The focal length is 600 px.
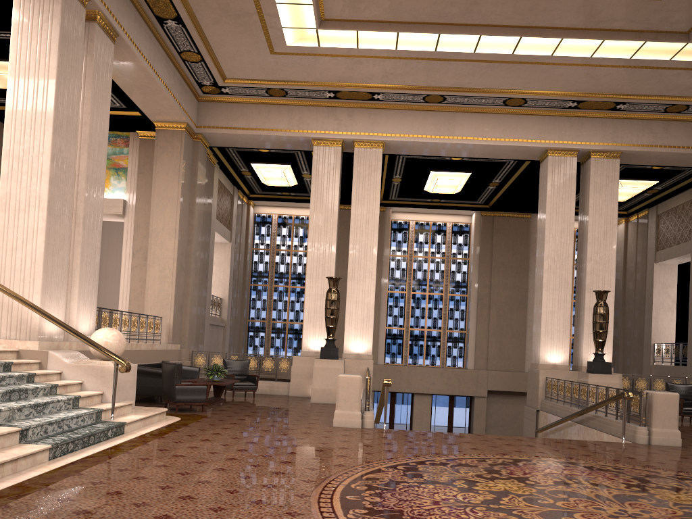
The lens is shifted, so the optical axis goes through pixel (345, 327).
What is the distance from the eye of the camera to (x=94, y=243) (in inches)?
387

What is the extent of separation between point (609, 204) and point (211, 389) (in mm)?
10695

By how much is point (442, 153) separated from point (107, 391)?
34.9 ft

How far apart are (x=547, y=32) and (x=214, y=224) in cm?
1006

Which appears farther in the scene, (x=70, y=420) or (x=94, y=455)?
(x=70, y=420)

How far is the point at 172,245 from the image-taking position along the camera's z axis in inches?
554

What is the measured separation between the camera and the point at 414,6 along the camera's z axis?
35.2 ft

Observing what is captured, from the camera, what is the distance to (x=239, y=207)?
805 inches

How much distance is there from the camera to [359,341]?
47.8 feet

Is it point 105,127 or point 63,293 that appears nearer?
point 63,293

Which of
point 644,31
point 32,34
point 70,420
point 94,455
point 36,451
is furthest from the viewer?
point 644,31

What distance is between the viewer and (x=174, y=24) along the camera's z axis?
11.4m

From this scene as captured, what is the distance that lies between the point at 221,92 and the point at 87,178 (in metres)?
6.08

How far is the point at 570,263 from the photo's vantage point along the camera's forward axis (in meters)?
14.5

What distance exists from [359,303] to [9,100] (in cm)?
844

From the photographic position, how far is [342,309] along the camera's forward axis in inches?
839

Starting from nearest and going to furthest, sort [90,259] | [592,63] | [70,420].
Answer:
[70,420]
[90,259]
[592,63]

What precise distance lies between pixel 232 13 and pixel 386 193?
9.83 metres

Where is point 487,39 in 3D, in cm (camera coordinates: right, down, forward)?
(273, -556, 1149)

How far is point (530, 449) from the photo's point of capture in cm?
803

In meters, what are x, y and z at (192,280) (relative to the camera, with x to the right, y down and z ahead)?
(-3.83, -1.17, 14.84)

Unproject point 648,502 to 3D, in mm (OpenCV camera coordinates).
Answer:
(2711, 1565, 5338)
